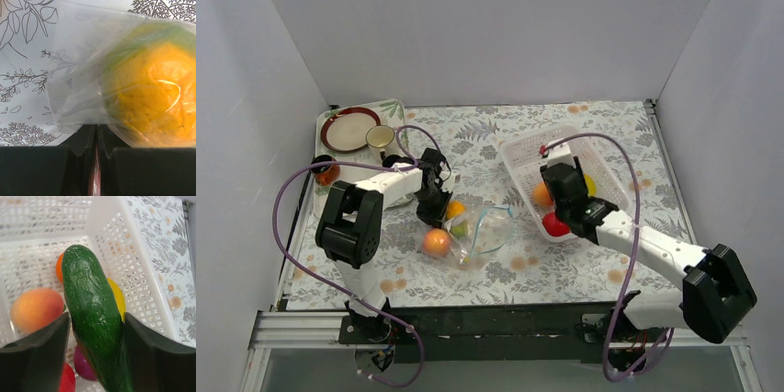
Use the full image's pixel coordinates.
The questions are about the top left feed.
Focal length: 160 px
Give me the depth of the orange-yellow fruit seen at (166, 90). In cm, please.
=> The camera is separated from the orange-yellow fruit seen at (166, 90) by 9.1 cm.
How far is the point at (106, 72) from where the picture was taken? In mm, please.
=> The z-distance from the camera to the point at (106, 72) is 111 mm.
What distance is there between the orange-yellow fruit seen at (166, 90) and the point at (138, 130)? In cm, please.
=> The orange-yellow fruit seen at (166, 90) and the point at (138, 130) are 3.1 cm apart.
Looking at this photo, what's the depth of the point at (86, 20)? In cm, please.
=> Relative to the camera, the point at (86, 20) sits at a depth of 9.1 cm.
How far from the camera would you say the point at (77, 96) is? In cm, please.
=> The z-distance from the camera to the point at (77, 96) is 12.8 cm.
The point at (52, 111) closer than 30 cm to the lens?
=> Yes.
